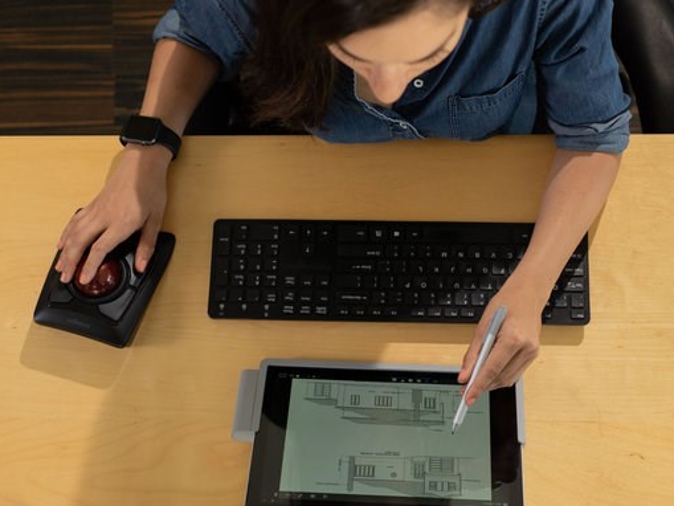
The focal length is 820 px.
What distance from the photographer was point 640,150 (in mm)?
1037

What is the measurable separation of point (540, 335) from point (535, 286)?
0.08m

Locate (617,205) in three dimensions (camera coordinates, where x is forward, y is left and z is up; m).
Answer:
(1.02, -0.36, 0.06)

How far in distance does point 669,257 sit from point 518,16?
1.16 ft

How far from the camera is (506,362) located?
890 mm

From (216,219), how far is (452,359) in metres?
0.35

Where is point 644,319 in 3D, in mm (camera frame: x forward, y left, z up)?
(982, -379, -82)

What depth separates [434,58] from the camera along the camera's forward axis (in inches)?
30.7

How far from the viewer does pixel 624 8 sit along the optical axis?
3.69ft

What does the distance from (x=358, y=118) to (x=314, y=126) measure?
0.06 metres

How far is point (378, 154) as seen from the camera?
1.08m

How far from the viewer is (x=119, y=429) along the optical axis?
1021 mm

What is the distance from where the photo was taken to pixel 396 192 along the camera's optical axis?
3.49 ft

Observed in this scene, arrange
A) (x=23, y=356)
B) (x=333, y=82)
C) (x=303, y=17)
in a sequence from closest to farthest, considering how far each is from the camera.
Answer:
(x=303, y=17), (x=333, y=82), (x=23, y=356)

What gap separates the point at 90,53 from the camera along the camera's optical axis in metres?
1.94

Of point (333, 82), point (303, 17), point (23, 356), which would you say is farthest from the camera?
point (23, 356)

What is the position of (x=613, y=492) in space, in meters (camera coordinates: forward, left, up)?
(0.93, -0.33, -0.28)

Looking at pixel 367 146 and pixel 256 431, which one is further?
pixel 367 146

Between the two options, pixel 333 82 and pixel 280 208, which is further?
pixel 280 208

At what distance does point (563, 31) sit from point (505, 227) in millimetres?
242

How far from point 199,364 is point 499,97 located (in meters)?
0.50

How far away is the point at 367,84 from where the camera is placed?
907 mm
